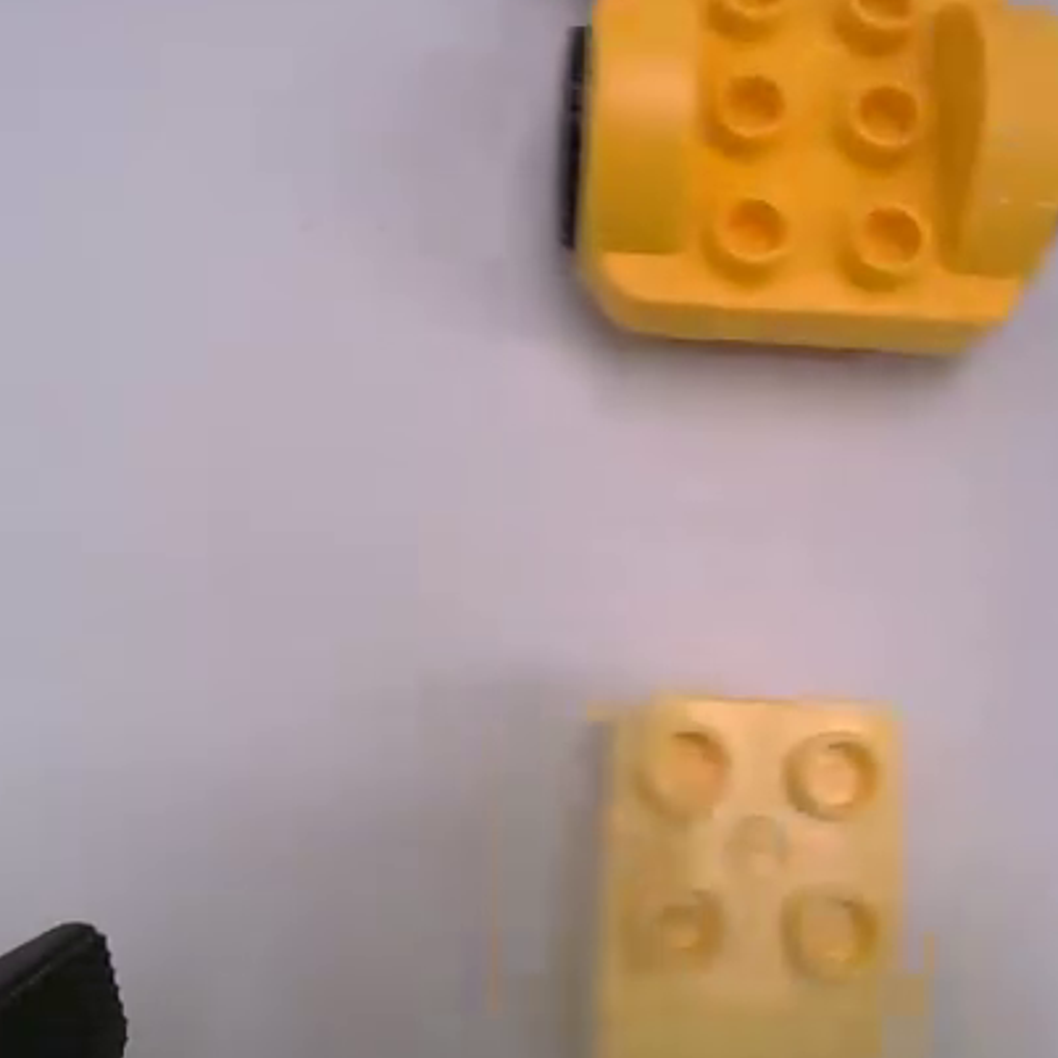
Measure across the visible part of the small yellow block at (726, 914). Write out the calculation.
Actual size ≈ 3.1 cm
Opposite edges: (600, 911), (897, 920)
Apparent size = √((897 - 600)² + (920 - 911)²) = 297 px
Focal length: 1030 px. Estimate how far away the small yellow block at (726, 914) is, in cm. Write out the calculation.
Depth = focal length · actual size / apparent size = 1030 · 3.1 / 297 = 10.8 cm
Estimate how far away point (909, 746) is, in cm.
13.2
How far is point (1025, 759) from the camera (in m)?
0.132
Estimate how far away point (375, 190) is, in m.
0.141
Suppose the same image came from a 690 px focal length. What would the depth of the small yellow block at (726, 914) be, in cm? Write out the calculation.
Depth = focal length · actual size / apparent size = 690 · 3.1 / 297 = 7.2 cm
